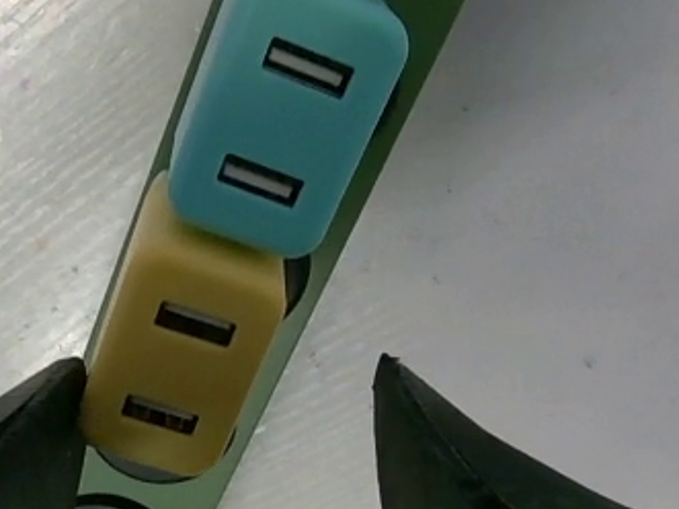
Suppose the gripper picks items starting from the bottom of the frame and working up. Which of the yellow plug located at <185, 329> or the blue plug located at <288, 101> does it pick first? Answer: the yellow plug
A curtain is lowered over the photo from its top edge. Which of the yellow plug located at <185, 329> or the blue plug located at <288, 101> gets covered first? Answer: the blue plug
Is pulling the blue plug located at <288, 101> to the right in the photo a way to move it away from the yellow plug located at <185, 329>? Answer: yes
